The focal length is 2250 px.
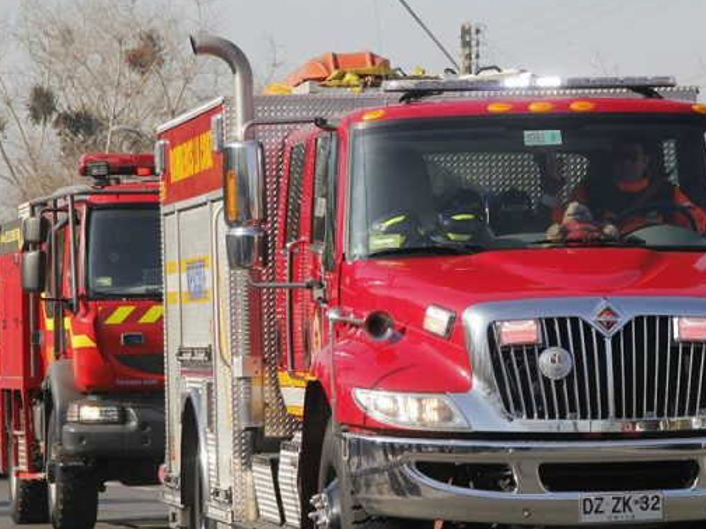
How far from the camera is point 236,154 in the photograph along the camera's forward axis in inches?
431

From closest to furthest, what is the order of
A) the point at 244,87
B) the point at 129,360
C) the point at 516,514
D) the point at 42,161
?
the point at 516,514
the point at 244,87
the point at 129,360
the point at 42,161

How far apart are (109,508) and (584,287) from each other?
603 inches

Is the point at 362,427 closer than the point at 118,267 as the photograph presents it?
Yes

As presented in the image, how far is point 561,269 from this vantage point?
1014 centimetres

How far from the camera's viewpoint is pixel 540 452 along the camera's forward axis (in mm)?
9532

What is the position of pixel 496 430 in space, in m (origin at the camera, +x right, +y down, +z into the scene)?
(0.61, 0.71, 9.60)

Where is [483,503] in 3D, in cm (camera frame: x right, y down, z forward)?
(56, 102, 957)

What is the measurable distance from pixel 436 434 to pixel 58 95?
195ft

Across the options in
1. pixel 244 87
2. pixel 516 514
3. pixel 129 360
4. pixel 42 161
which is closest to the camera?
pixel 516 514

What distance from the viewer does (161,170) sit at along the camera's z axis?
1509 centimetres

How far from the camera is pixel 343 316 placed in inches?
411

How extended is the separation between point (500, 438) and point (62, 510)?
11166mm

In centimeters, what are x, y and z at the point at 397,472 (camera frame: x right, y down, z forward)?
(19, 89, 967)

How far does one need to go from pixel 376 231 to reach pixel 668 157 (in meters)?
1.51

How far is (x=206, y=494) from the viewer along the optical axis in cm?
1335

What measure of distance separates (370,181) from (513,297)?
1256 millimetres

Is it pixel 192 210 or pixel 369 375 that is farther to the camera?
pixel 192 210

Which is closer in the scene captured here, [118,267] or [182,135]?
[182,135]

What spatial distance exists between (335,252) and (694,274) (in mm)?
1756

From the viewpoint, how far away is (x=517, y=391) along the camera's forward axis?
31.7 ft

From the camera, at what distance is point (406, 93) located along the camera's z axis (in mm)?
11396

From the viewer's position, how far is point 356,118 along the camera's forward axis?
36.1 ft
